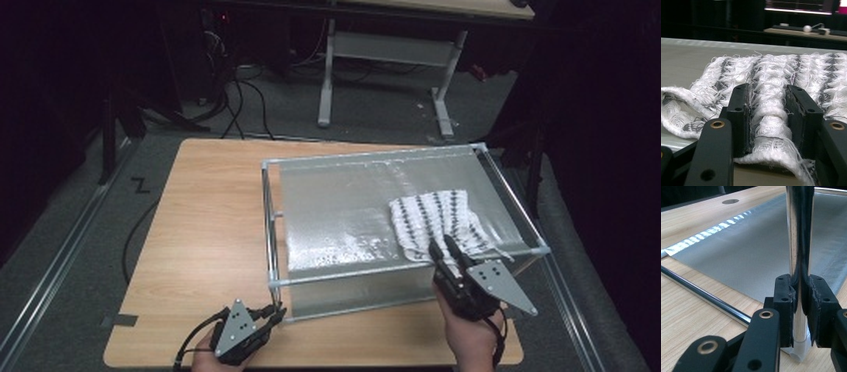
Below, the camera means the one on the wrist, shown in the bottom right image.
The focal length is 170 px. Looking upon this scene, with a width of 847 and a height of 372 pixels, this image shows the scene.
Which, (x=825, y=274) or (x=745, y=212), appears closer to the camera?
(x=825, y=274)

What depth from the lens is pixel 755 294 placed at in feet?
0.64

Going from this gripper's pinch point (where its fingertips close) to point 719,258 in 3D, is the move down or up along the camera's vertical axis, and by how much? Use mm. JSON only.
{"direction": "up", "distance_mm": 39}

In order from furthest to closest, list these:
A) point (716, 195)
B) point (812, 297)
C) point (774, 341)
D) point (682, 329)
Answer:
point (716, 195) > point (682, 329) > point (812, 297) > point (774, 341)

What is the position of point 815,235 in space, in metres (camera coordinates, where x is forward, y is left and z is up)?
(0.282, -0.108, 0.076)

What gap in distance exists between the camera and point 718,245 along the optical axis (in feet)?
0.99

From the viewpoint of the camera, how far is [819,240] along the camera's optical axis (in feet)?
0.88

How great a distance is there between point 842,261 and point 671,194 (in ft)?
6.18

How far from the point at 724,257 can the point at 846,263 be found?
0.18 m

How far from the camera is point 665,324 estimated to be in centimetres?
18.4

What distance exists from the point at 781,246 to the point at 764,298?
115 mm

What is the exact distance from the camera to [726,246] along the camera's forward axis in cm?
29.7

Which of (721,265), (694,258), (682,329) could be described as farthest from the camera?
(694,258)

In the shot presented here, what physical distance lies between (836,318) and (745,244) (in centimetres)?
24.5

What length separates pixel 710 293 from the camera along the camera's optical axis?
210 millimetres

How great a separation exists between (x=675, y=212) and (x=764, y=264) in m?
0.37

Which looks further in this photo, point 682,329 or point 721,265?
point 721,265

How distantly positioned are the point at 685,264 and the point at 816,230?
22.8cm

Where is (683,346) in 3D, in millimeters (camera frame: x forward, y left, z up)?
(160, 61, -60)

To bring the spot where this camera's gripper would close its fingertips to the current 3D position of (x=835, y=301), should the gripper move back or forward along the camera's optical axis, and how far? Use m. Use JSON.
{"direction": "back", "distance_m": 0.040}

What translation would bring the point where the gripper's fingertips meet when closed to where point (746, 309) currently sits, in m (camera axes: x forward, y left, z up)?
(0.070, 0.036, -0.024)

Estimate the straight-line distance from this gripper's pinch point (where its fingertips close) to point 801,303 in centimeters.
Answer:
2.3

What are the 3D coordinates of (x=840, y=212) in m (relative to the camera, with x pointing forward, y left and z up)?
(0.351, -0.193, 0.149)

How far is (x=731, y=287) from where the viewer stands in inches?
8.34

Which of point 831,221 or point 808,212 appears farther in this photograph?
point 831,221

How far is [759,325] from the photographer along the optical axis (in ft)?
0.21

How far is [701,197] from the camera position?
176.9 centimetres
